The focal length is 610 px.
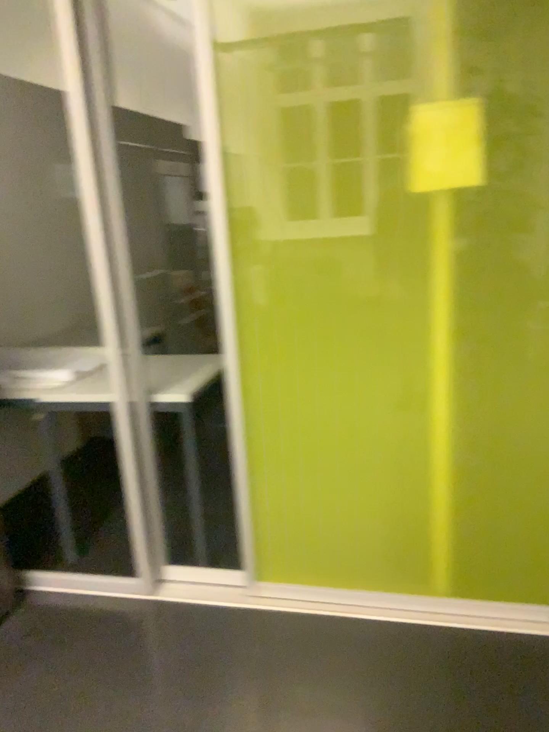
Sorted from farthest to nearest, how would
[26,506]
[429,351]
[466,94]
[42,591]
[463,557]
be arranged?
[26,506] > [42,591] > [463,557] > [429,351] > [466,94]

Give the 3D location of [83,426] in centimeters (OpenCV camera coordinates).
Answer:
(-107, 38, 343)

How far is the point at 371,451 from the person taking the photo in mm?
1987

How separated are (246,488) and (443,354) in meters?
0.80

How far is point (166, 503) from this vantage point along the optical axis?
9.56ft

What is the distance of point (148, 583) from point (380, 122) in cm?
176

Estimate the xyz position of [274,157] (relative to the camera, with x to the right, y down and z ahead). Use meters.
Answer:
(0.00, -0.59, 1.81)

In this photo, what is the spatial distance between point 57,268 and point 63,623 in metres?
1.82

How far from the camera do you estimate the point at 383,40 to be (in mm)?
1676

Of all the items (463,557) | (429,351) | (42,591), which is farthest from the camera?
(42,591)

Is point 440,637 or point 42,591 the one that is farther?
point 42,591

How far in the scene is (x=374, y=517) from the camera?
2.04 m

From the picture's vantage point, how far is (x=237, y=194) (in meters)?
1.85

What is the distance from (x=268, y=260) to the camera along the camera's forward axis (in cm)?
190

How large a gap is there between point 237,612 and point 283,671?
1.06 feet

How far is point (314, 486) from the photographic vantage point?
2.06 m

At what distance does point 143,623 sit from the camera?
2.09 m

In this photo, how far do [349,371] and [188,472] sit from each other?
1363mm

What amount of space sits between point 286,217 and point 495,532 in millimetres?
1183

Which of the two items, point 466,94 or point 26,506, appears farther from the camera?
point 26,506

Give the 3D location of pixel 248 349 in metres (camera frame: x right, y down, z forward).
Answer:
(-0.08, -0.03, 1.99)

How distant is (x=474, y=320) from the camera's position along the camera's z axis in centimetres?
181
